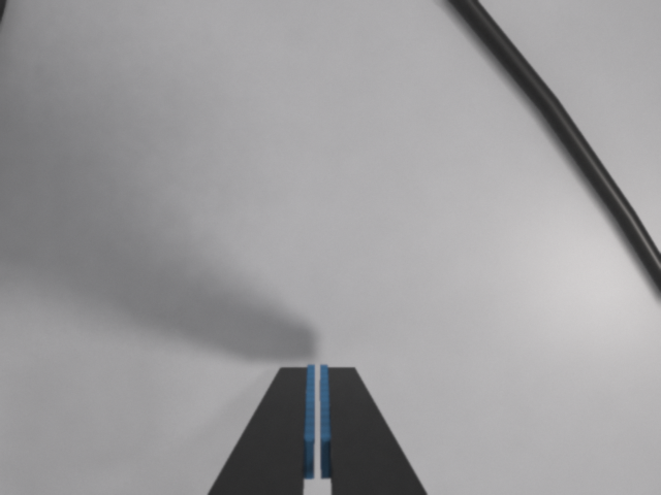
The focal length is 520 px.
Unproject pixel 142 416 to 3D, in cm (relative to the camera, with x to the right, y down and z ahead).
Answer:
(-4.8, 4.3, 13.3)

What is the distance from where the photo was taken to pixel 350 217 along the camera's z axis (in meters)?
0.123

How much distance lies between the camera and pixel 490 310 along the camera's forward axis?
130 millimetres

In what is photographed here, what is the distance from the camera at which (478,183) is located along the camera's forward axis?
12.2cm

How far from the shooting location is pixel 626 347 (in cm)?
13.3

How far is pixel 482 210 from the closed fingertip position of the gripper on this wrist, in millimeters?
56

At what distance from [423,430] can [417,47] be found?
9.6 centimetres

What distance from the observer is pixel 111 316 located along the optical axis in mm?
126

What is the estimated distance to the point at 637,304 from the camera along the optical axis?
13.1 cm

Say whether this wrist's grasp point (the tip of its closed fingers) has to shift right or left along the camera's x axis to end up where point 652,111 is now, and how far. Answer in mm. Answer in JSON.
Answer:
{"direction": "right", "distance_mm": 77}

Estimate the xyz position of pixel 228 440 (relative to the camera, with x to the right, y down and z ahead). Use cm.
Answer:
(-2.7, 5.1, 13.6)

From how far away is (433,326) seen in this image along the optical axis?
13.0cm

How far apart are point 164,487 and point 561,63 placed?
0.474ft

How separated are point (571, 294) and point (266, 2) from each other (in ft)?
0.327

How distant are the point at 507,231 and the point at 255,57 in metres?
0.071

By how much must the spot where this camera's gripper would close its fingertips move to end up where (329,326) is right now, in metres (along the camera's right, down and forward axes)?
(0.003, -0.011, 0.008)

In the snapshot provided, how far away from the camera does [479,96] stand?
0.117 metres

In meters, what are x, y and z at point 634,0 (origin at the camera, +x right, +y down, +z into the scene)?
(0.067, -0.054, 0.113)

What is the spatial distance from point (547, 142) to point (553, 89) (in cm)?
1.2

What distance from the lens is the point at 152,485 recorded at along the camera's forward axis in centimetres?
13.8

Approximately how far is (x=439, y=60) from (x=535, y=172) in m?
0.035
